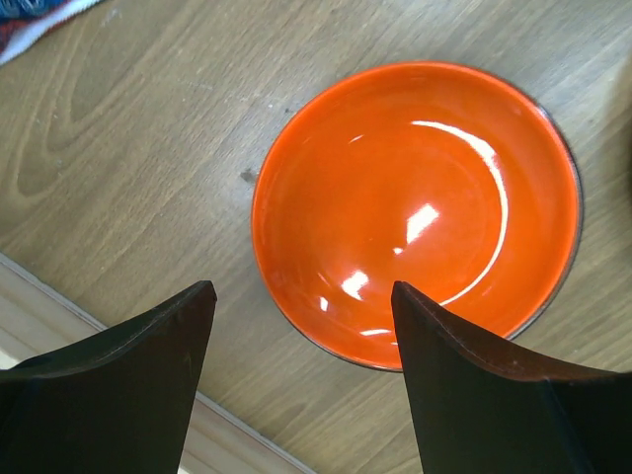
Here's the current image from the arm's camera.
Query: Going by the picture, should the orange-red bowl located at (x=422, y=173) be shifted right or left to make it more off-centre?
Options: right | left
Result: right
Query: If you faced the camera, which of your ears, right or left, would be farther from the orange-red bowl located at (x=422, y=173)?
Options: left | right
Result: right
